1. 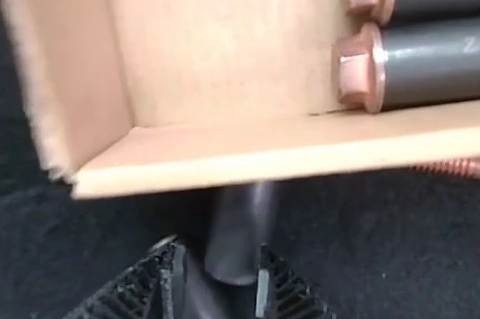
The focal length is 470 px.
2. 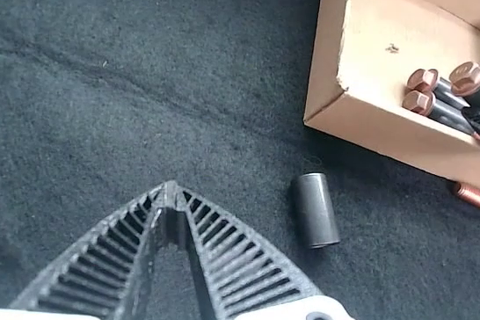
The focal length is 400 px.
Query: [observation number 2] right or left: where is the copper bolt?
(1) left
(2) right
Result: 2
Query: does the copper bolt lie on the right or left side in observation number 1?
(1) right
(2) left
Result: 1
